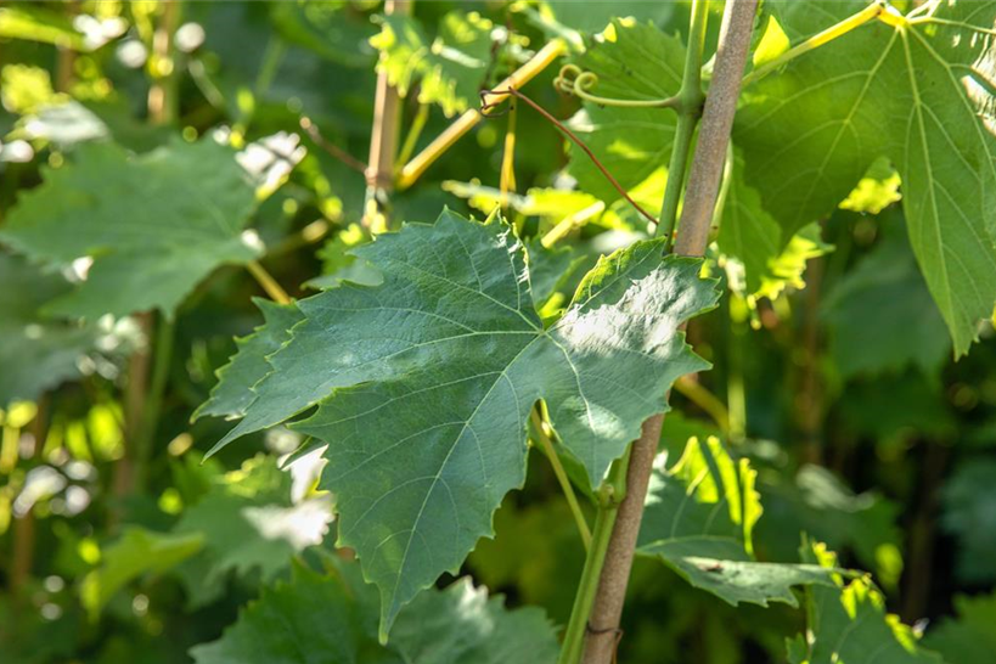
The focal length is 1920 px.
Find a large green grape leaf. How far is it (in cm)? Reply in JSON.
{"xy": [470, 383], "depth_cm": 53.0}
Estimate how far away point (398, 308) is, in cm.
54.6
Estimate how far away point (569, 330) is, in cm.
53.9
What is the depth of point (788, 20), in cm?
58.4
